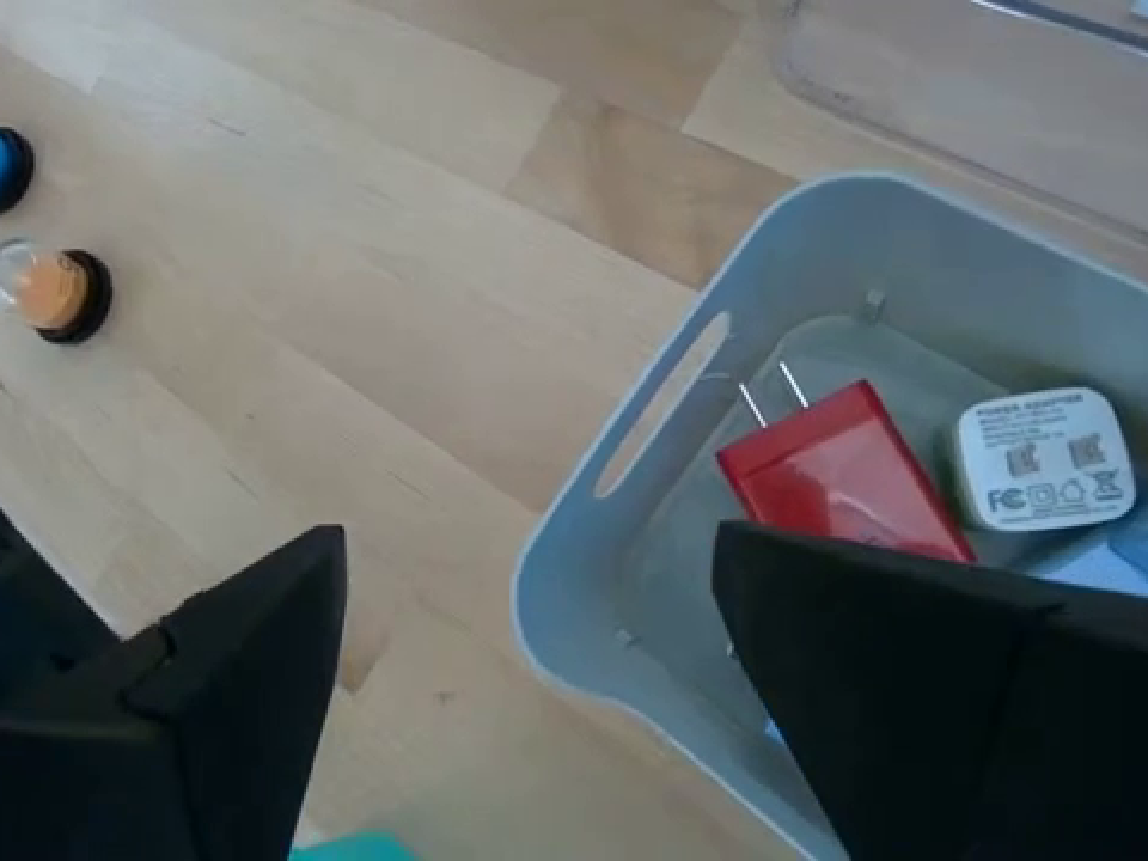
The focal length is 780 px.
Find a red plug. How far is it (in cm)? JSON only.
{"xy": [823, 474], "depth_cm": 20.9}
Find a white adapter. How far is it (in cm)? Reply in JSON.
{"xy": [1036, 443], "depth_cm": 18.2}
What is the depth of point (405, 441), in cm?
29.4
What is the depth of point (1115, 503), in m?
0.175
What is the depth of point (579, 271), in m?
0.278
